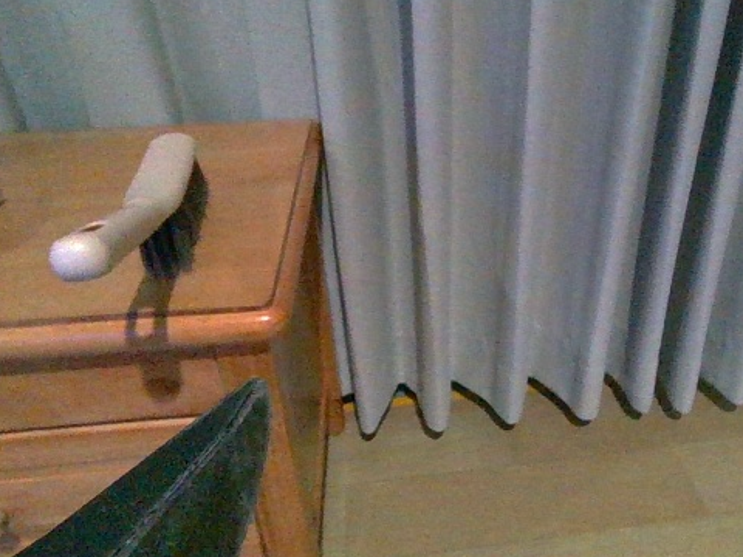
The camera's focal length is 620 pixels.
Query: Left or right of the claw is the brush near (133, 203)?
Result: left
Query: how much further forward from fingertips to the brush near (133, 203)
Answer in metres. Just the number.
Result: 0.270
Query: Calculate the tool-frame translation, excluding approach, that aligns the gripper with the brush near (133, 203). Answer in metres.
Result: left by 0.214, down by 0.088
